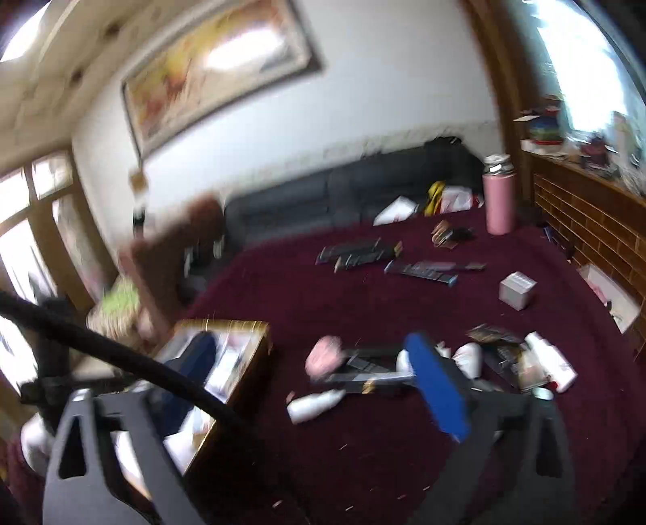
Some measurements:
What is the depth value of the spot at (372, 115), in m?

1.40 metres from the camera.

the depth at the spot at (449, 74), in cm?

Approximately 110 centimetres.

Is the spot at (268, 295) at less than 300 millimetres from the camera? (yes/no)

no

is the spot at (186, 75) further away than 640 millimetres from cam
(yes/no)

yes

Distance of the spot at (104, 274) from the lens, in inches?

Around 94 inches.

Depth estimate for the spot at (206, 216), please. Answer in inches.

Maybe 68 inches.

